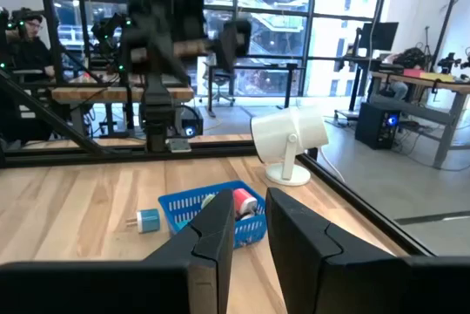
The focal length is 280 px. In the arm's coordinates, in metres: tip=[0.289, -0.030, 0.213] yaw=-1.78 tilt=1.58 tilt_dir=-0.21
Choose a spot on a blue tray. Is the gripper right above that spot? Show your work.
Blue tray: pixel (180, 203)
Going straight down, the gripper lands: below the picture
Error right in the picture ≈ -0.087 m
Error up in the picture ≈ 0.308 m
Picture right, in the arm's axes = (cos(yaw), sin(yaw)) = (cos(-1.78), sin(-1.78)) = (-0.208, -0.978)
Picture up, in the arm's axes = (-sin(yaw), cos(yaw)) = (0.978, -0.208)
Move = error right × picture right + error up × picture up = -0.087 × (-0.208, -0.978) + 0.308 × (0.978, -0.208) = (0.319, 0.021) m
New position = tip + move = (0.289, -0.030) + (0.319, 0.021) = (0.608, -0.009) m
Length of the move = √(0.319² + 0.021²) = 0.320 m
Lined up (within 0.02 m)? 0.320 ≥ 0.02, so no
